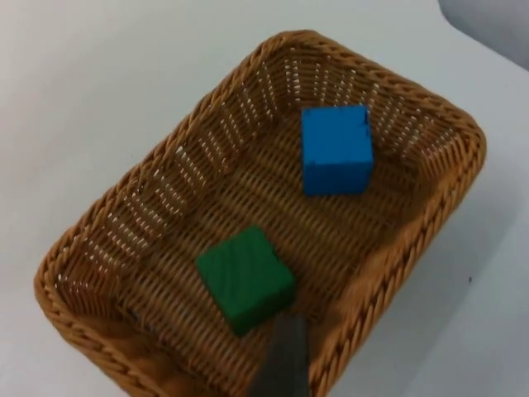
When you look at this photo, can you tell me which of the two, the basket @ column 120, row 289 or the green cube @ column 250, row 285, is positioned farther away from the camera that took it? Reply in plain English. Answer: The basket sits farther back.
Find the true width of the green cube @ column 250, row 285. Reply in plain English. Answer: Around 4.8 cm across.
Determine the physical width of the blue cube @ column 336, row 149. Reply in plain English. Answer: roughly 4.9 cm
